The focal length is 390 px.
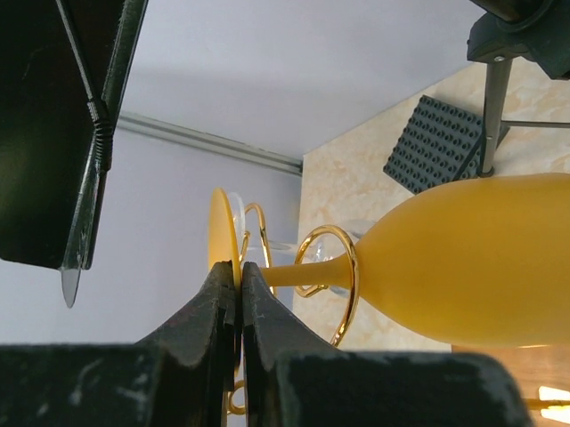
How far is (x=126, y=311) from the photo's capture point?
703mm

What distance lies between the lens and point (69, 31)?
0.317ft

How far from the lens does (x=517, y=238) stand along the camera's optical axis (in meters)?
0.159

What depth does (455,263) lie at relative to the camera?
15.5cm

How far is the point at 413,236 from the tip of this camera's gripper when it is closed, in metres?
0.072

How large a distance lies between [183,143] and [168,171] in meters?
0.067

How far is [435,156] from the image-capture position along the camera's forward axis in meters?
0.551

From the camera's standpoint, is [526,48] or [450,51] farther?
[450,51]

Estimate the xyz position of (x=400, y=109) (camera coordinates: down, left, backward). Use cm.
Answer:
(-17.2, -18.9, -66.0)

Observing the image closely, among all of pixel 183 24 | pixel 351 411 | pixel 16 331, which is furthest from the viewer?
pixel 16 331

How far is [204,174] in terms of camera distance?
83.0 centimetres

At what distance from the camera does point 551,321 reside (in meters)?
0.160

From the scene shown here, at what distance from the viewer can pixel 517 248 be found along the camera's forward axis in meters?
0.157

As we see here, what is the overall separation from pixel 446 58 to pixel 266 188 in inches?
18.39

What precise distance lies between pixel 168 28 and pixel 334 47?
233 millimetres

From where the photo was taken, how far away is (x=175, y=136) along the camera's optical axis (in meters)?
0.791

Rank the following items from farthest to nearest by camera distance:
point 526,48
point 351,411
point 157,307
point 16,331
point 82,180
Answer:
point 157,307 > point 16,331 > point 526,48 > point 82,180 > point 351,411

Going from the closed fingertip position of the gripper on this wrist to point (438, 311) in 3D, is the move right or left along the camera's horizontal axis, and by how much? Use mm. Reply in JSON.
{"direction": "right", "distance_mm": 79}

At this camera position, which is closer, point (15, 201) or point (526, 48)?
point (15, 201)

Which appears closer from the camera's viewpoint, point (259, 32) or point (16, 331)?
point (259, 32)

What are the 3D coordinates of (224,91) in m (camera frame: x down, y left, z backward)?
(-0.213, 0.106, -0.665)

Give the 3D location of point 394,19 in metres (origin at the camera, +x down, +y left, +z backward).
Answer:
(-0.243, -0.136, -0.494)

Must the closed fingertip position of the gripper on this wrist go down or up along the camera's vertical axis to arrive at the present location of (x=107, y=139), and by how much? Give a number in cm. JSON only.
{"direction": "up", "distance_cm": 4.3}

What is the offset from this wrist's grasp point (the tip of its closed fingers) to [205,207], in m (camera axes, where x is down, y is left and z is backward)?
(-0.034, 0.155, -0.672)

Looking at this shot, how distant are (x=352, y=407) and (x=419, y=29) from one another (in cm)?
56.4

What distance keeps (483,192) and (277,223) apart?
0.736 meters

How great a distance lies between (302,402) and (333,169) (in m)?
0.772
